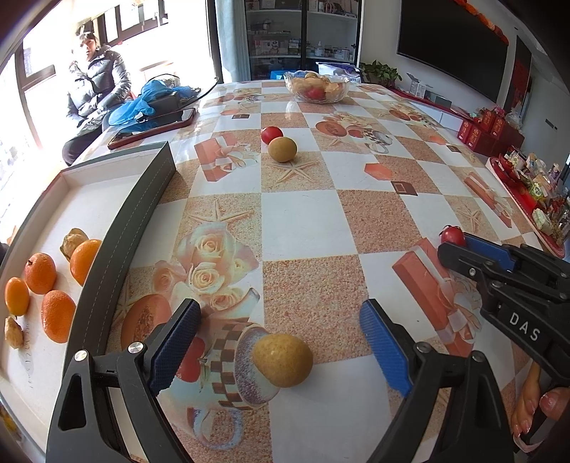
Let me know the depth of the spot at pixel (341, 341). [m]

0.107

Let me know the depth of the spot at pixel (225, 424). [m]

0.079

Let me know the depth of the spot at pixel (195, 196). [m]

0.176

Let me know the depth of the spot at pixel (456, 197). [m]

0.182

Let me know the depth of the spot at pixel (108, 225). [m]

0.156

